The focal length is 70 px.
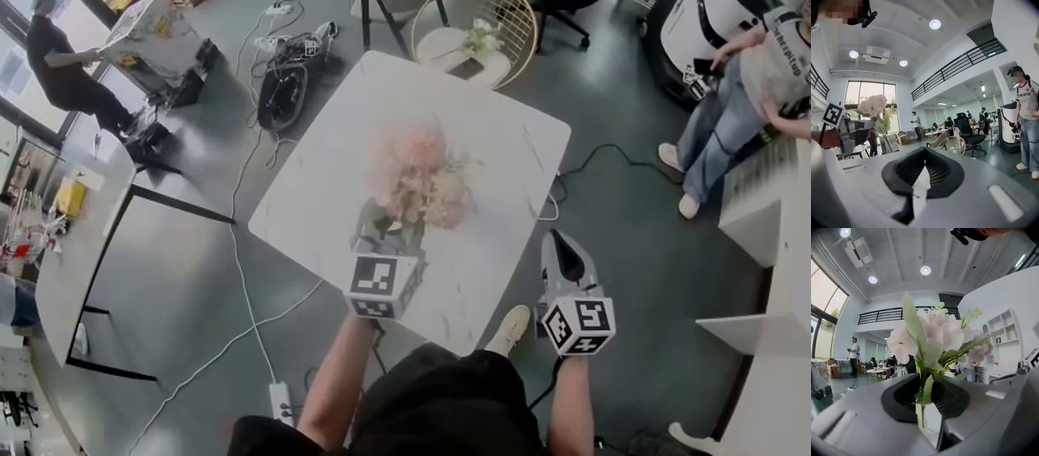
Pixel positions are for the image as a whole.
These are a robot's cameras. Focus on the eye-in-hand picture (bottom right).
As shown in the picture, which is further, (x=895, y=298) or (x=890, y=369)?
(x=895, y=298)

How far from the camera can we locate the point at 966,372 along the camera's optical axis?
1.232 metres

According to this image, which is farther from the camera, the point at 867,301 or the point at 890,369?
the point at 867,301

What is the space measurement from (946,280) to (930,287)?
1.593 meters

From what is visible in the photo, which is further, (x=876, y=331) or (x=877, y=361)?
(x=877, y=361)

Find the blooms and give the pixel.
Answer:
(936, 334)

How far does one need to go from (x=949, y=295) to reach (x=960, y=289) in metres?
0.885

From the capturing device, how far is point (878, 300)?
3.736 metres

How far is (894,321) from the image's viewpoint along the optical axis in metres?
3.256

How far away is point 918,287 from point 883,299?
8.558 ft

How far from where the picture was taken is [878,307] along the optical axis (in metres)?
3.597

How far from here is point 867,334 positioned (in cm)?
434.4

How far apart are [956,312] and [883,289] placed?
539.5 cm

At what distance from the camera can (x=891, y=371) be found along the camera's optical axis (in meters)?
3.221

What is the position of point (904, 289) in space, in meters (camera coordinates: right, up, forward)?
(-1.355, 3.494, 3.669)

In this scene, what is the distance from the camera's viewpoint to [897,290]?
3.659m

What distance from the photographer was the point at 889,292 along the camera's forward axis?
363.6 centimetres

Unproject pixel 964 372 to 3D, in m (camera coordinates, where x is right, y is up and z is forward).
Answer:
(0.856, -0.646, 1.266)
